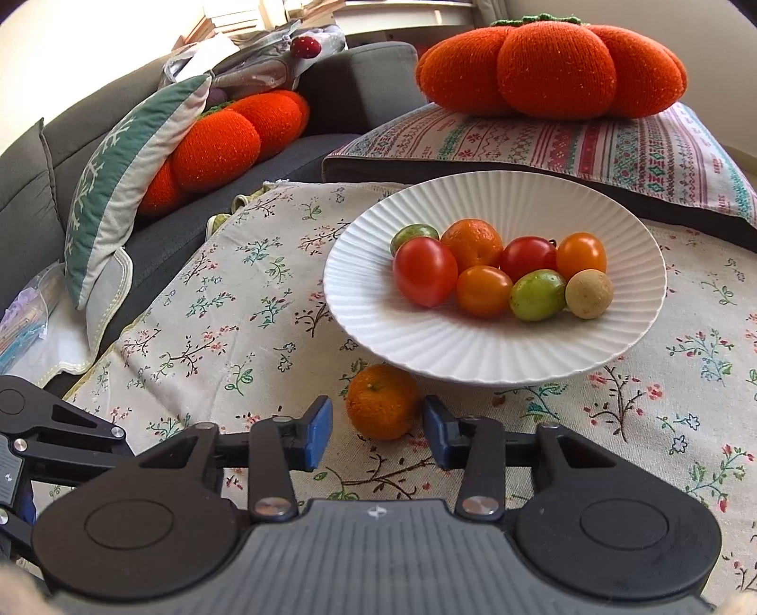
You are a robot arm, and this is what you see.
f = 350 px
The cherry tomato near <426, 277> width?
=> 1.5 inches
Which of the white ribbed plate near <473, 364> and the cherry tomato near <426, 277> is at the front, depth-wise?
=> The white ribbed plate
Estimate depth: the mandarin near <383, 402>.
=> 5.6 inches
